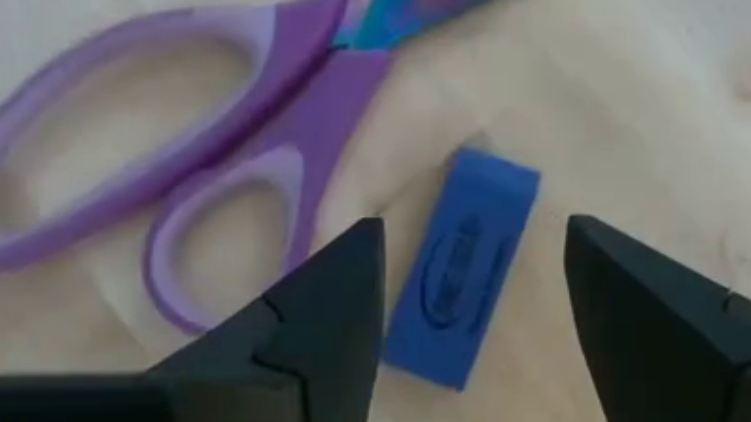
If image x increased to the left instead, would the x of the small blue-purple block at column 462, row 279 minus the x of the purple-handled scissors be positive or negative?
negative
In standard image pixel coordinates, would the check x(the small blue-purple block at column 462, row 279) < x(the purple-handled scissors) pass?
no
